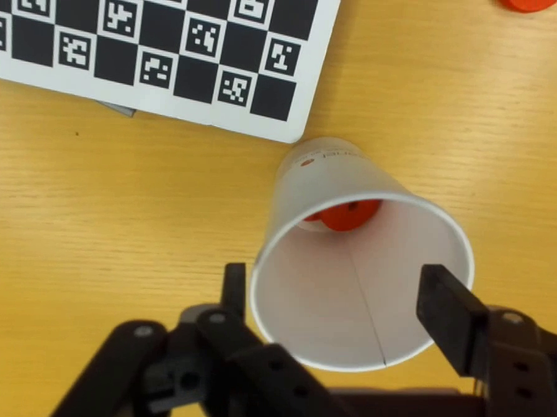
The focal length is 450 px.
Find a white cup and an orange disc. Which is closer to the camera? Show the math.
White cup: at (336, 279), depth ≈ 24.6 cm
Orange disc: at (347, 215), depth ≈ 27.8 cm
Comparison: 24.6 < 27.8
Answer: white cup
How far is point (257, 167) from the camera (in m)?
0.273
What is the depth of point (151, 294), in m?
0.319
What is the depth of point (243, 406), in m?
0.097
